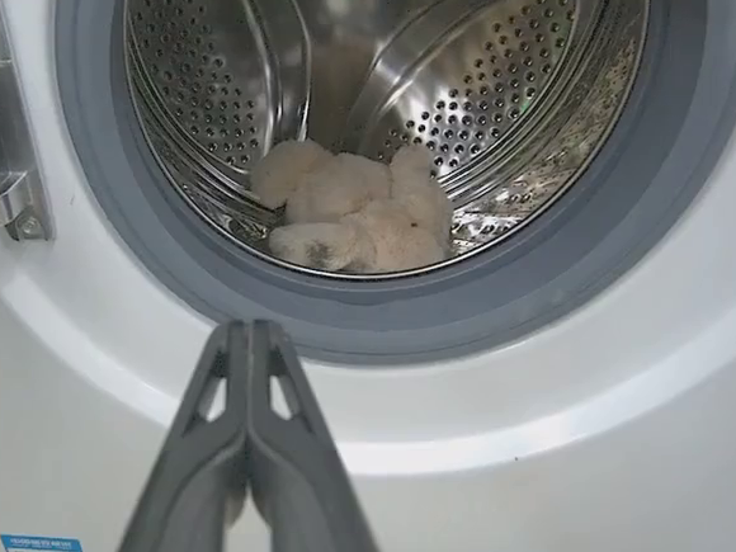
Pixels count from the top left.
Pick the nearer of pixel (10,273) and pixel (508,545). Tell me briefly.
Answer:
Closer: pixel (10,273)
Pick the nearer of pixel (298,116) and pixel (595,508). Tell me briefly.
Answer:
Closer: pixel (595,508)
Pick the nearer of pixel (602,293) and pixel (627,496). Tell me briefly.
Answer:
Closer: pixel (602,293)
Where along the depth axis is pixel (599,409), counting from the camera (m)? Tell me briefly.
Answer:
0.420 metres, roughly.
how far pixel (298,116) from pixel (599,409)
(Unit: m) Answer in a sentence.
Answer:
I'd say 0.438 metres.
